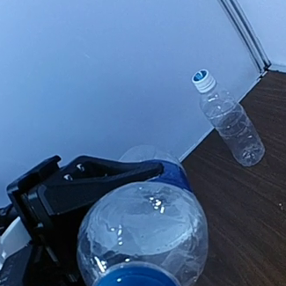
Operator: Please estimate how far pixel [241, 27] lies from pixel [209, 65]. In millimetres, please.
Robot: Close to 136 mm.
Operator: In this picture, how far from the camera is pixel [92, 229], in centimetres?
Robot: I'd say 13.4 cm.
